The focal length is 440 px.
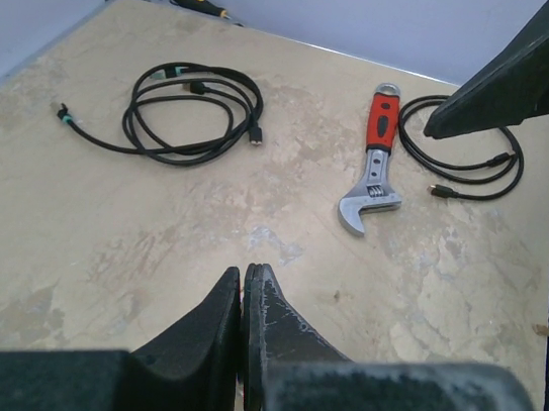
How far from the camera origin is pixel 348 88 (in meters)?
0.599

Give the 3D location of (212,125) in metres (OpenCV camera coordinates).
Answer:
(-0.077, -0.100, 0.542)

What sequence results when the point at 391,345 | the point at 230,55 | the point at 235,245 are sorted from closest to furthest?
the point at 391,345
the point at 235,245
the point at 230,55

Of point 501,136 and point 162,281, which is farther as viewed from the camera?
point 501,136

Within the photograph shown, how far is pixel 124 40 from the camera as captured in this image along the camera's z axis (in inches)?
25.75

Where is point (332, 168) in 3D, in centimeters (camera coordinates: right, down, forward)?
(6.7, -4.4, 50.7)

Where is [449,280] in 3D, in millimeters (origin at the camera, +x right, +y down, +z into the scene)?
(171, 73, 424)

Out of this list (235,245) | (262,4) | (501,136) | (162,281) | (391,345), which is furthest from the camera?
(262,4)

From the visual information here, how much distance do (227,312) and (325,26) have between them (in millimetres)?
676

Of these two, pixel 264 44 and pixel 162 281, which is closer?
pixel 162 281

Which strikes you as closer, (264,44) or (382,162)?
(382,162)

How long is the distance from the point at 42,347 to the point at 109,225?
131mm

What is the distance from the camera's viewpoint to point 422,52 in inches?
25.85

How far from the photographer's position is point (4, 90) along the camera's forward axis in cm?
57.5

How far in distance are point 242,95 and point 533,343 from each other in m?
0.422

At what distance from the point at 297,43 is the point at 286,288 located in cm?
41.5

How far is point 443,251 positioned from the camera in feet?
1.454

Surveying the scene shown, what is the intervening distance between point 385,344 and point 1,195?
0.425 m

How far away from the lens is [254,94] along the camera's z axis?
22.94 inches

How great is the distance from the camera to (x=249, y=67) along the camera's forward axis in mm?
623

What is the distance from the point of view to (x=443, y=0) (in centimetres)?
59.1

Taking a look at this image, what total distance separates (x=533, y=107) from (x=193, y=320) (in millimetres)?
180

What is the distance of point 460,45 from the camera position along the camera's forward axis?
626 mm
